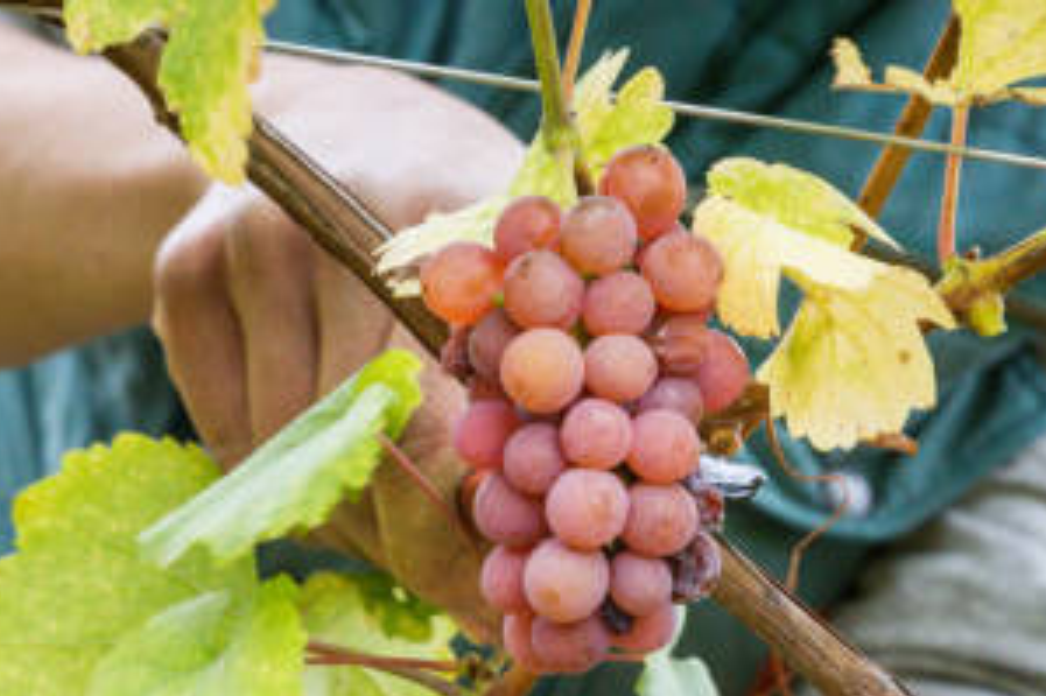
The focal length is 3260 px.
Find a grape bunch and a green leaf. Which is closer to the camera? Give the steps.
Grape bunch: pixel (592, 410), depth: about 77.6 cm
Green leaf: pixel (68, 617), depth: about 97.3 cm
Depths: 77.6 < 97.3
Closer: grape bunch
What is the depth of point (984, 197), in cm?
136.6
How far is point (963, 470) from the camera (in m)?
1.45
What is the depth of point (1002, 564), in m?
1.44
